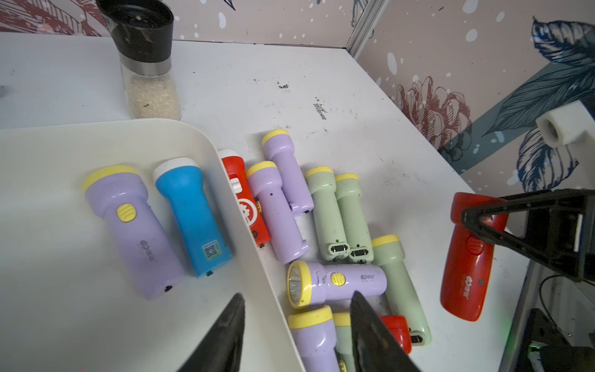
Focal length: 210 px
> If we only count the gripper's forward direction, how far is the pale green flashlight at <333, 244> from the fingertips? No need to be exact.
13cm.
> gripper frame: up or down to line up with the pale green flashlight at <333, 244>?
Down.
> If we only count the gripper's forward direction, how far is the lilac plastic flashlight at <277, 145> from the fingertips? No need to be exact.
23cm.
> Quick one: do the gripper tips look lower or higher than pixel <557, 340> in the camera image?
Higher.
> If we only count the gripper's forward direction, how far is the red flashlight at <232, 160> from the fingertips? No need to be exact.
18cm.
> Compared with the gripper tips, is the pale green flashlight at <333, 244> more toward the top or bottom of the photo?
Top.
